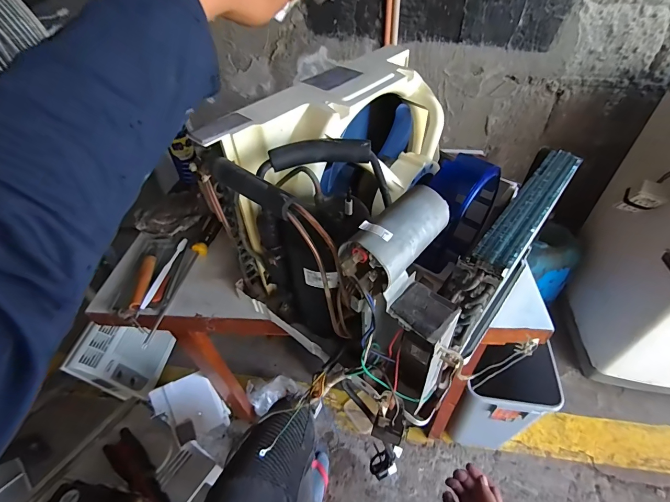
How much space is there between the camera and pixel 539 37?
1014 mm

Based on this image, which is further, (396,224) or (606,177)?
(606,177)

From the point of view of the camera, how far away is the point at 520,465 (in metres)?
1.012

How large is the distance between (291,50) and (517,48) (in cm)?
73.2

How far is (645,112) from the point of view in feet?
3.519

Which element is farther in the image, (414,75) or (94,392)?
(94,392)

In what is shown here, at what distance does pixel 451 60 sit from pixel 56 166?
3.916ft

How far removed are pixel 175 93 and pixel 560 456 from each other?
134.4 centimetres

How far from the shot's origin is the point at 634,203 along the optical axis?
897 mm

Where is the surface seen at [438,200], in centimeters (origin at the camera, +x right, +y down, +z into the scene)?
(9.9, -4.7, 32.1)

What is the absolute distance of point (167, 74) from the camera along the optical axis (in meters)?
0.272

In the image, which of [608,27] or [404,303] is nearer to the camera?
[404,303]

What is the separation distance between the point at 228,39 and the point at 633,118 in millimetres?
1378

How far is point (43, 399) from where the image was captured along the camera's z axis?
4.079 feet

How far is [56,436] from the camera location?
120.7cm

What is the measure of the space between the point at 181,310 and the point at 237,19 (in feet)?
1.479

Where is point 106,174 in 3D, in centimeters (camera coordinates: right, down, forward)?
(-15.6, -5.2, 25.1)

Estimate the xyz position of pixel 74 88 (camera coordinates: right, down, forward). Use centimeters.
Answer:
(-15.7, -9.8, 22.4)

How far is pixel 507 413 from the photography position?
830mm

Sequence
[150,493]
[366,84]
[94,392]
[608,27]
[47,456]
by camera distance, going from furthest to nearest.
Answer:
[94,392]
[47,456]
[608,27]
[150,493]
[366,84]

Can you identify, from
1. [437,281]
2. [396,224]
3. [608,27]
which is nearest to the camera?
[396,224]

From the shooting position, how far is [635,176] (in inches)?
37.52

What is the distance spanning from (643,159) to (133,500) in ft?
5.138
